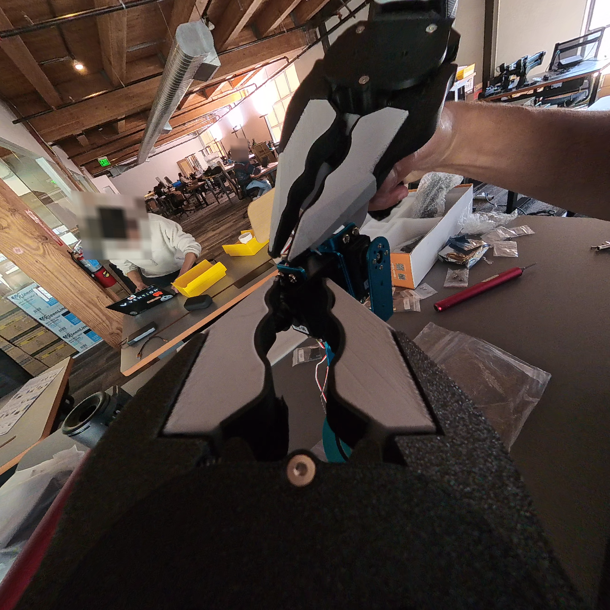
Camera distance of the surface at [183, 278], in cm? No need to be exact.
168 centimeters.
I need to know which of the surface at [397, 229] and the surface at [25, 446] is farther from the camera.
The surface at [25, 446].
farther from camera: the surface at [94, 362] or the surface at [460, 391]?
The surface at [94, 362].
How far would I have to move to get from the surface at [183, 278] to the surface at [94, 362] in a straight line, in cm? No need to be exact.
254 centimeters.
